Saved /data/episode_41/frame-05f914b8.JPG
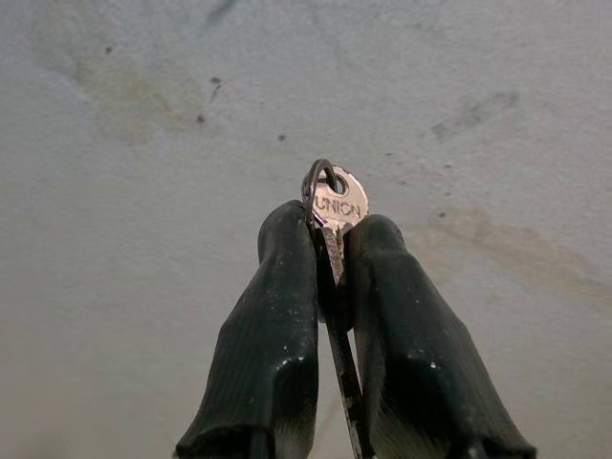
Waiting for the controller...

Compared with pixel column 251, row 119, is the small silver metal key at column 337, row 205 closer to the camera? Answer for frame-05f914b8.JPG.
Yes

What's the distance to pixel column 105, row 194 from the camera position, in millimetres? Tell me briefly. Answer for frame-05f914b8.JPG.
Looks like 267 mm.

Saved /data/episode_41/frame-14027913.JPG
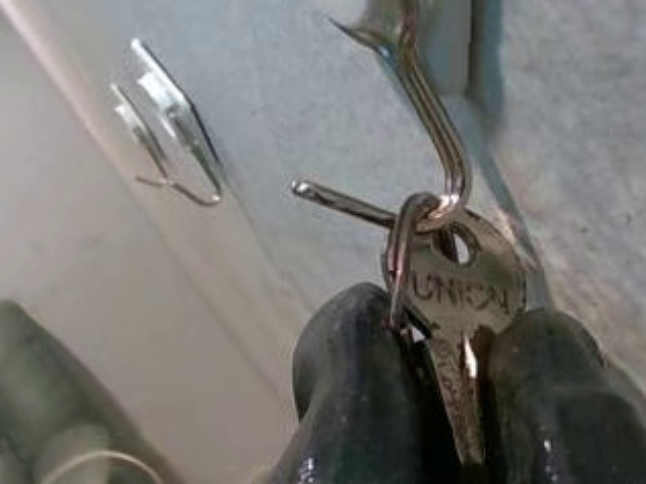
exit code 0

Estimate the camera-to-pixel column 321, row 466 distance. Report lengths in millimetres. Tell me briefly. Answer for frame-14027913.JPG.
It's roughly 65 mm from the lens.

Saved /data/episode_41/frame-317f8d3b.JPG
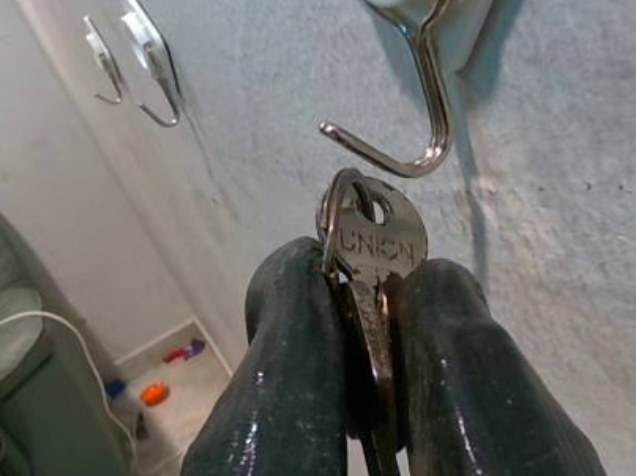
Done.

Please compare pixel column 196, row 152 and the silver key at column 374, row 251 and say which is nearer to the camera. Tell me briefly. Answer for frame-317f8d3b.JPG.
Pretty sure it's the silver key at column 374, row 251.

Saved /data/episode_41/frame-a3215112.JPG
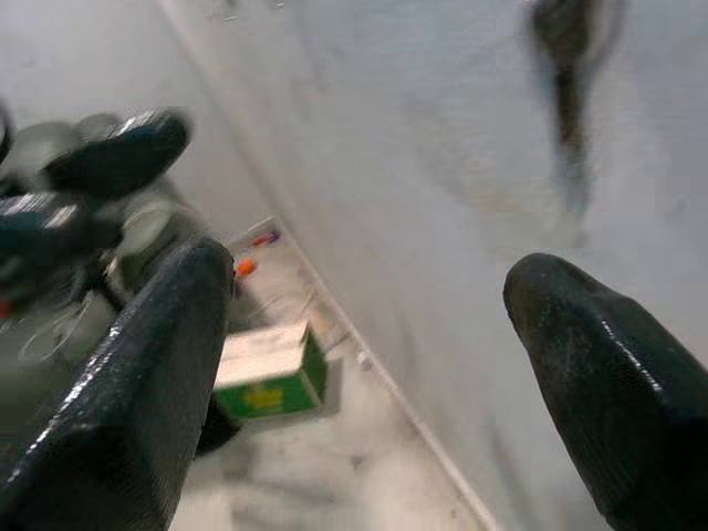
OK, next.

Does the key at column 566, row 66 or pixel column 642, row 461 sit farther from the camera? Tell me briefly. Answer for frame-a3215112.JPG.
The key at column 566, row 66 is the farther one.

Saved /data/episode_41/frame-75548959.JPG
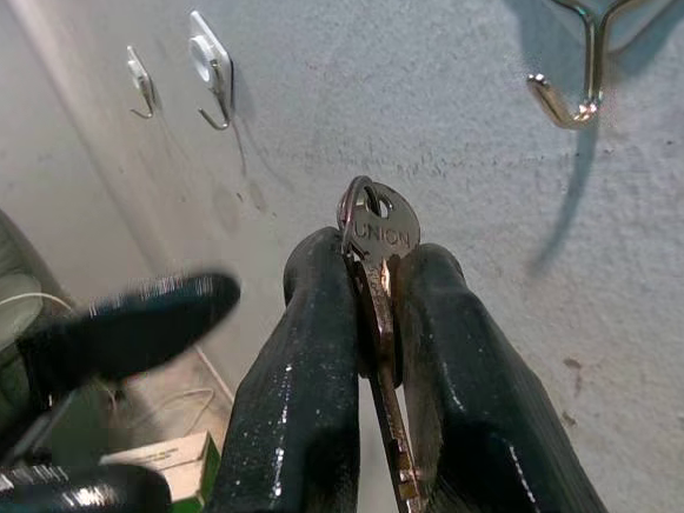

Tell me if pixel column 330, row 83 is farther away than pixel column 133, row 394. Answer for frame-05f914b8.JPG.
No

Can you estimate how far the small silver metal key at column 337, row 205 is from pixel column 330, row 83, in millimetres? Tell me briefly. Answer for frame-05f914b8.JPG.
I get 148 mm.

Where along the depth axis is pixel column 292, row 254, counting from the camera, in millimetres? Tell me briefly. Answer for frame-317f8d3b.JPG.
Maybe 100 mm.

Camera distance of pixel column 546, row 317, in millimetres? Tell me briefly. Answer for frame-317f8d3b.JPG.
Estimated at 120 mm.

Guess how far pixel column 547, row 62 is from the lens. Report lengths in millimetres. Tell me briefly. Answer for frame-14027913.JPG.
The depth is 84 mm.

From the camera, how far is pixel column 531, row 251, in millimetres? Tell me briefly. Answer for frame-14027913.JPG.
Roughly 111 mm from the viewpoint.

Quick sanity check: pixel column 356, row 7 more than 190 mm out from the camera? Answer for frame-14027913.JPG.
No

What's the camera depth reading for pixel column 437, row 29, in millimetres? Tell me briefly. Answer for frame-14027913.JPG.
Somewhere near 93 mm.

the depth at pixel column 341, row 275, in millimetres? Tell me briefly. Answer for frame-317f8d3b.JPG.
101 mm or so.

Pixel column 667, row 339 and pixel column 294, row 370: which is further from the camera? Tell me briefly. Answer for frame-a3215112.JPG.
Pixel column 294, row 370 is the more distant one.

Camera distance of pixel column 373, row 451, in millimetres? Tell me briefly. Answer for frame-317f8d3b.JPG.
Looks like 84 mm.

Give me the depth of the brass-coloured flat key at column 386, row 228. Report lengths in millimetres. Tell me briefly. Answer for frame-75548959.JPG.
Looks like 110 mm.

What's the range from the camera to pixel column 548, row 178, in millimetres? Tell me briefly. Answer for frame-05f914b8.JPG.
About 231 mm.

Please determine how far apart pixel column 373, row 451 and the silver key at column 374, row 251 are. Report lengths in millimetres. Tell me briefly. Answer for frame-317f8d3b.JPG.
Roughly 37 mm.

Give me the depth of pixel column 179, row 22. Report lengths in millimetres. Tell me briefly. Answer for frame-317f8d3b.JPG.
Somewhere near 261 mm.

